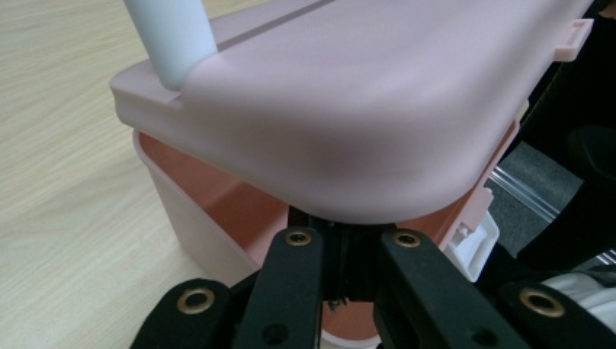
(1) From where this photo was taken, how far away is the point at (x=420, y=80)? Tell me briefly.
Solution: Somewhere near 0.067 m.
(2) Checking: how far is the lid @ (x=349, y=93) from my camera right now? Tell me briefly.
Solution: 0.065 m.
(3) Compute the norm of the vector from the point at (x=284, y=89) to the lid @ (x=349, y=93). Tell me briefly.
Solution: approx 0.015 m
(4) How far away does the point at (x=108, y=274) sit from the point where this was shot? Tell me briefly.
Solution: Its depth is about 0.232 m.
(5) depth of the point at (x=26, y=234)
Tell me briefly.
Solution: Roughly 0.236 m from the viewpoint.
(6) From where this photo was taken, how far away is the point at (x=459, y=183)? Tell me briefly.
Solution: The point at (x=459, y=183) sits about 0.074 m away.
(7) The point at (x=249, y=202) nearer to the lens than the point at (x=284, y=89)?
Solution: no
